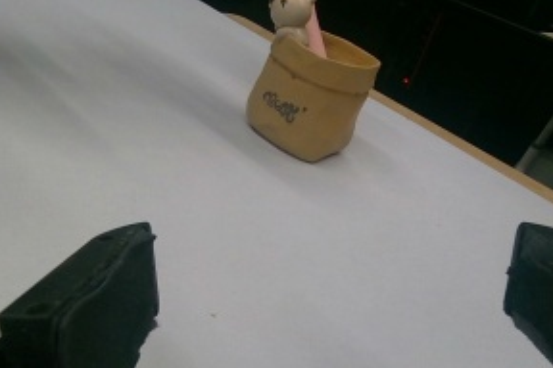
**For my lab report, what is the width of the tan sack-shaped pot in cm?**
7.5 centimeters.

